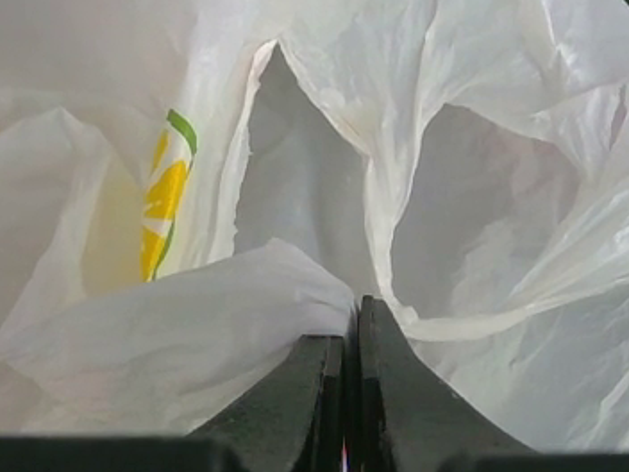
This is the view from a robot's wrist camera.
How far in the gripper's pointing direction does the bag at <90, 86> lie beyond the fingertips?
9.4cm.
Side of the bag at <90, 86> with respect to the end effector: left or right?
Left.
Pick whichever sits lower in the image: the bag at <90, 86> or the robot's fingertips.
The robot's fingertips.
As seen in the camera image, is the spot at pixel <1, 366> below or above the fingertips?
Below.
